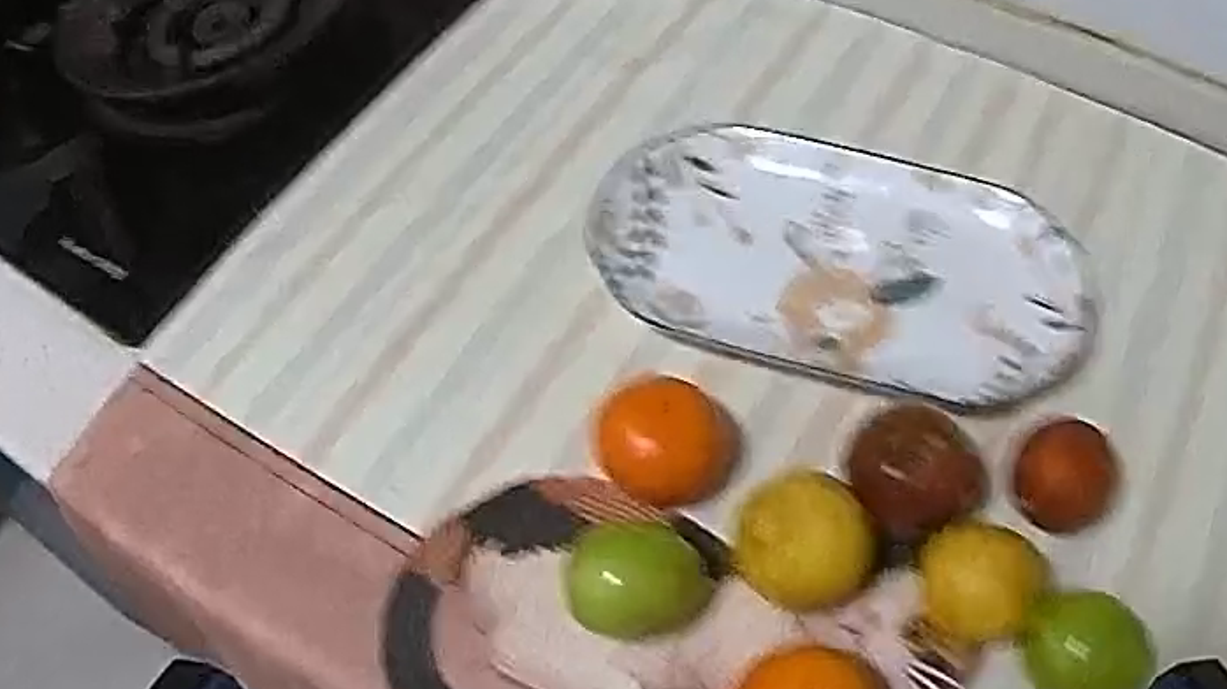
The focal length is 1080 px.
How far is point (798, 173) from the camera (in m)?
0.633
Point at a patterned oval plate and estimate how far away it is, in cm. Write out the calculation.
Location: (747, 241)
Edge pixels: (592, 202), (1094, 326)
Size in the image = sqrt((1094 - 592)^2 + (326 - 202)^2) = 517 px
Real size ≈ 28.7 cm
Depth = focal length * real size / size in the image = 1080 * 28.7 / 517 = 60.0 cm
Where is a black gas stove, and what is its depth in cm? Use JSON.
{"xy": [132, 65], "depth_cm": 70.1}
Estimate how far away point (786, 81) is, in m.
0.703
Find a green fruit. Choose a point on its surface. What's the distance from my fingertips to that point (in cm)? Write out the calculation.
Where the fingertips would meet: at (690, 633), depth ≈ 13.1 cm
Green fruit: at (640, 582), depth ≈ 46.1 cm
Ahead = object depth - fingertip depth = 46.1 - 13.1 = 33.0 cm
Right of the fingertips ≈ -2.2 cm
Down from the fingertips ≈ 6.5 cm
Total distance = sqrt(ahead^2 + right^2 + down^2) = sqrt(33.0^2 + (-2.2)^2 + 6.5^2) = 33.7 cm
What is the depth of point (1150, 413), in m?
0.553
